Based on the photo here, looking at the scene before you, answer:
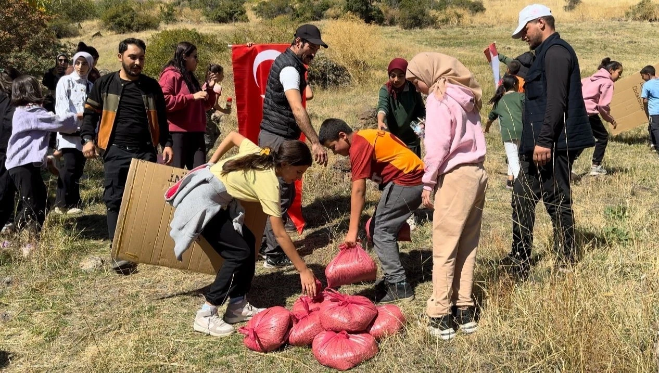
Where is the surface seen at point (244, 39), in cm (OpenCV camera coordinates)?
(-271, -468, 1792)

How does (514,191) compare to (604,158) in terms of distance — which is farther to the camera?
(604,158)

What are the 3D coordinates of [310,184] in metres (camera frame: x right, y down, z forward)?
(-0.25, -0.02, 7.33)

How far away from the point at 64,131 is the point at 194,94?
1.31 meters

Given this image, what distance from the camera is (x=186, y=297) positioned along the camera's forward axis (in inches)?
175

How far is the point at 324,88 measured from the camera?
55.0ft

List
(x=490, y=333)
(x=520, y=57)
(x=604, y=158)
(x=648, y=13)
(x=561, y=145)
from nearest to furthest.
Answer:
(x=490, y=333) < (x=561, y=145) < (x=520, y=57) < (x=604, y=158) < (x=648, y=13)

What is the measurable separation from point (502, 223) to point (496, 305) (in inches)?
95.9

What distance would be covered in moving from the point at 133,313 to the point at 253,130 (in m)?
2.92

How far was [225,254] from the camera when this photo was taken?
3.85 metres

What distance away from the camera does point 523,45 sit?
25.3 meters

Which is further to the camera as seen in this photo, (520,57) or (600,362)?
(520,57)

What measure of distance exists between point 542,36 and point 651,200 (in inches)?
140

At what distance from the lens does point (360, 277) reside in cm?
404

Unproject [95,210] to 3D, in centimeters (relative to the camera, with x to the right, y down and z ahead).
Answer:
(-286, 29, 686)

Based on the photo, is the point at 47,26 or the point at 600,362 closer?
the point at 600,362

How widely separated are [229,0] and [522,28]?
1874 inches

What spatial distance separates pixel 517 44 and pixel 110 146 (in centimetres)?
2430

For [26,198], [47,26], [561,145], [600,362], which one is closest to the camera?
[600,362]

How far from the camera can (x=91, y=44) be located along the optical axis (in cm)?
3131

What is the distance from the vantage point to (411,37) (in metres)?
30.1

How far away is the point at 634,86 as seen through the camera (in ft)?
33.3

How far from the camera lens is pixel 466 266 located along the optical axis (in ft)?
11.8
